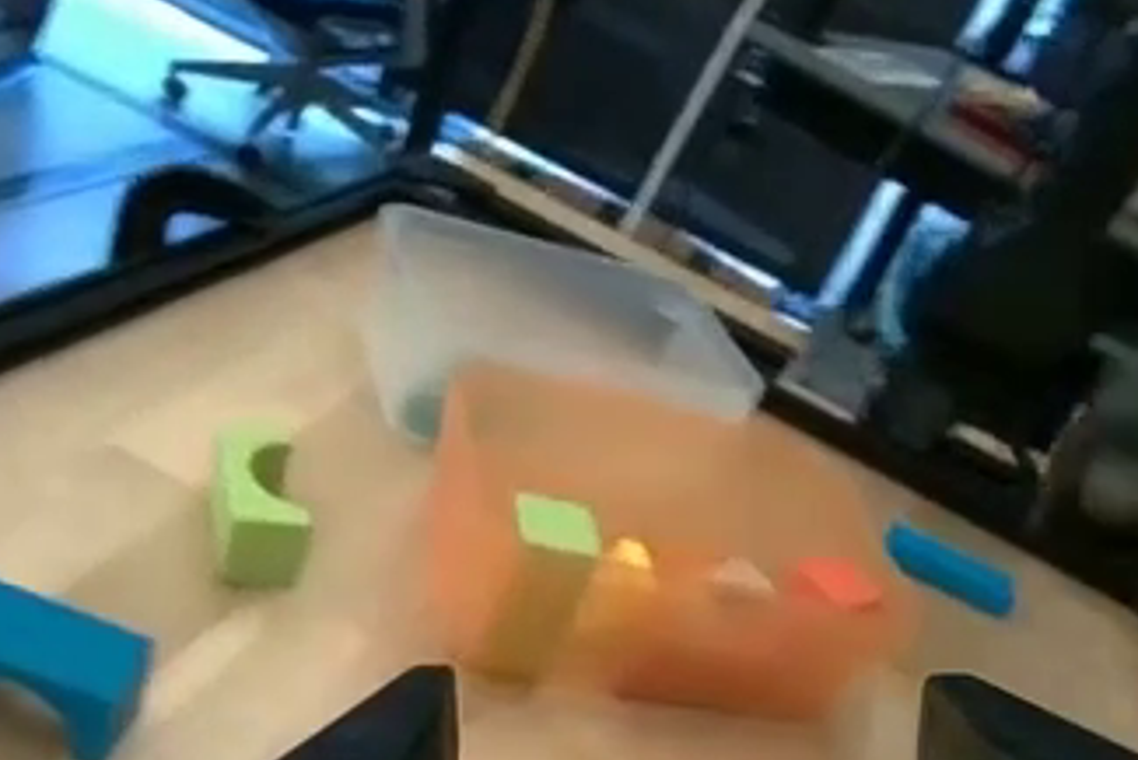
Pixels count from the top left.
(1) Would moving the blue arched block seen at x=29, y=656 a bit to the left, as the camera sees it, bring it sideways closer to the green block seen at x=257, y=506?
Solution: no
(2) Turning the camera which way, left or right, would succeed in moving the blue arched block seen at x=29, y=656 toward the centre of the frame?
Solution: left
